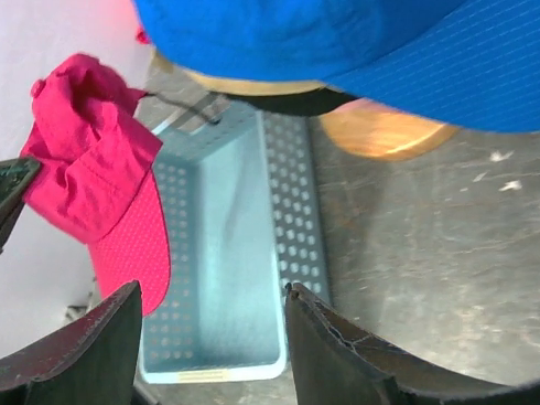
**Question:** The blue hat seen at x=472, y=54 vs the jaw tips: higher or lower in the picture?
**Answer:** Higher

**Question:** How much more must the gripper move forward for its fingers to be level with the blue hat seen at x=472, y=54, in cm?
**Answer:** 11 centimeters

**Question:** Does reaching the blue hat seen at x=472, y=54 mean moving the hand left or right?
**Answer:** Right

